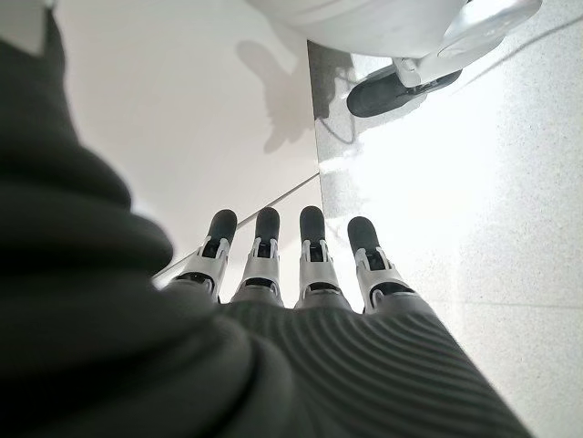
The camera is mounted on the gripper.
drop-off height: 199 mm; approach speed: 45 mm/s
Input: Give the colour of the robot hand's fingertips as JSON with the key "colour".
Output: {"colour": "black"}
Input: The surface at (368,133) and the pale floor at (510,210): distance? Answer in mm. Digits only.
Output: 286
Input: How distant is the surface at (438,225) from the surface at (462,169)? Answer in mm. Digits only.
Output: 113
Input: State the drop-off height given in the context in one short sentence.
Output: The drop-off height is 199 mm.
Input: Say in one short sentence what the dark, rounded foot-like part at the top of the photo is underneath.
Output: It is under a rounded white body or shell.
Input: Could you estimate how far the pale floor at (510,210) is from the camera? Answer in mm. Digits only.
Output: 484
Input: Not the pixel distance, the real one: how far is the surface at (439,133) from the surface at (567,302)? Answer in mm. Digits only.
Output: 392
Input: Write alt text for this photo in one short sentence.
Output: A robot hand with four visible fingers reaches out above a pale, brightly lit floor.
